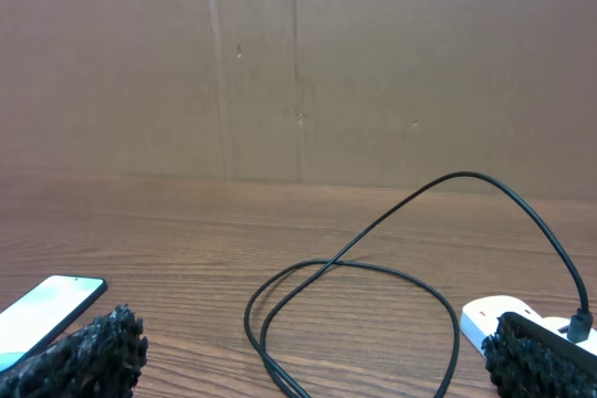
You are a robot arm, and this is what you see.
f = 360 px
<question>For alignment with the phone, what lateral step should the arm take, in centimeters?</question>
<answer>left: 28.8</answer>
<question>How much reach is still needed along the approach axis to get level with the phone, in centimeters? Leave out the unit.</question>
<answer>17.7</answer>
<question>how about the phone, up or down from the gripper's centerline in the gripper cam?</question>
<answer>down</answer>
